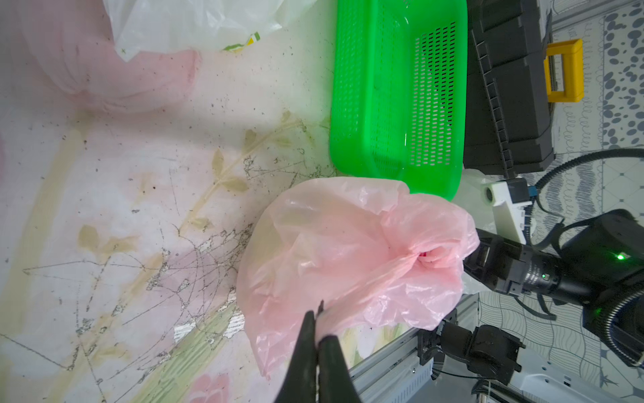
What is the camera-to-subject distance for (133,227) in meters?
0.19

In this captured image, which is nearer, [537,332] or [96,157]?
[96,157]

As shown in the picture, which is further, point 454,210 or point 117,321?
point 117,321

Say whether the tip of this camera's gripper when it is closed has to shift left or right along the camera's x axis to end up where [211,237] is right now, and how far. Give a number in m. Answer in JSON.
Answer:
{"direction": "left", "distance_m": 0.109}

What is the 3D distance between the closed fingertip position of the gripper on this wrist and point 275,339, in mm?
94

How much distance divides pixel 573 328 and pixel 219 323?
0.89 meters

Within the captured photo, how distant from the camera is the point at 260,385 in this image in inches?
10.54

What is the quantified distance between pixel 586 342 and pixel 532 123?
556mm

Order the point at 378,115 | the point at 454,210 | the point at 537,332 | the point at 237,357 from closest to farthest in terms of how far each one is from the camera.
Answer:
the point at 454,210
the point at 237,357
the point at 378,115
the point at 537,332

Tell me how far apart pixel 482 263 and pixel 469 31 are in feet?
1.29

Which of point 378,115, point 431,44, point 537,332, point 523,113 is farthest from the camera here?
point 537,332

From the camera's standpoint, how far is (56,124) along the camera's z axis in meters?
0.16

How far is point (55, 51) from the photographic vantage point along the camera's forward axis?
0.534 ft

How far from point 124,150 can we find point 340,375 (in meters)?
0.22

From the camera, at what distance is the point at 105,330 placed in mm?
183

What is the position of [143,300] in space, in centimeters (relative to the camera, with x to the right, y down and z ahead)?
(-15.3, 8.5, 19.7)

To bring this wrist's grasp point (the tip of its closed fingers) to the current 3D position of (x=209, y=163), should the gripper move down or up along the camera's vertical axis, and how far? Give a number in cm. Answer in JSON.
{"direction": "up", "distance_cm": 8.1}

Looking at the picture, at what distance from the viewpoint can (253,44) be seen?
257 millimetres

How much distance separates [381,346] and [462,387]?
470 millimetres

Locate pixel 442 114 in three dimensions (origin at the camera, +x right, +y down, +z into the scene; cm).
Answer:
(23.0, -14.0, 41.4)

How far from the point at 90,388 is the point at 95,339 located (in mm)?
35

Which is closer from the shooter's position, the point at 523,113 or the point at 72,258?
the point at 72,258

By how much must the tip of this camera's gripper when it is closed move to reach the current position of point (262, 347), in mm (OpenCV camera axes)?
(-42, 57, 76)

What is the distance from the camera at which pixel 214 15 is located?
0.17 meters

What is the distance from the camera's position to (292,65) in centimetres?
29.0

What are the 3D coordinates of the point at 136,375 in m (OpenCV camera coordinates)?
(-0.156, 0.146, 0.195)

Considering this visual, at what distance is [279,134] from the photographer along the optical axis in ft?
0.92
